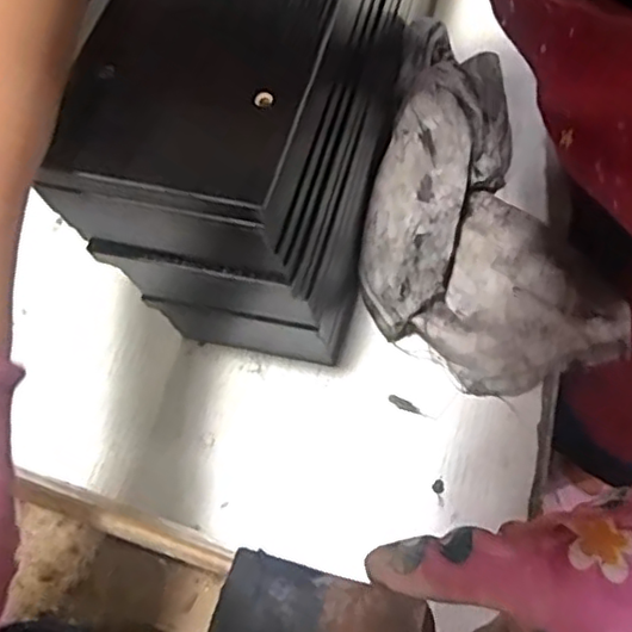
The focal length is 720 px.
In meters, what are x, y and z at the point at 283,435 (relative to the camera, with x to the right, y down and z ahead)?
(-0.016, 0.072, 0.443)

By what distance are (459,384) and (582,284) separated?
3.97 inches

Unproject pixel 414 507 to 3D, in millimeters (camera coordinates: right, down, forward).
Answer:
(59, 110, 412)

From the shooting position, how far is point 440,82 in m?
0.443

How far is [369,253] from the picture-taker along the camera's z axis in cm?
44.9

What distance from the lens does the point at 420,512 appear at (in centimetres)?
41.1

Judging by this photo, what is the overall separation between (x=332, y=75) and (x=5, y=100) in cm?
24.3

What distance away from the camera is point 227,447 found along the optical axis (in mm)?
445

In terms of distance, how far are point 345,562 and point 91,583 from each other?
13.3 centimetres

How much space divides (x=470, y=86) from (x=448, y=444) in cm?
22.7

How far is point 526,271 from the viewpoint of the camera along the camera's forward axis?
445 mm

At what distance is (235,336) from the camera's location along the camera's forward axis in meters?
0.467

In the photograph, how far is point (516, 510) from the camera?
400 mm

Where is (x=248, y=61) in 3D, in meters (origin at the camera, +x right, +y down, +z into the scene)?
(-0.037, -0.154, 0.451)

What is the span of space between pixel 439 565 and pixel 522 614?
0.105 feet

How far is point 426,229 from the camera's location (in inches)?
17.18

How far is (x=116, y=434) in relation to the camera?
457mm

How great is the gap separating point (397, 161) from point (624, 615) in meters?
0.299
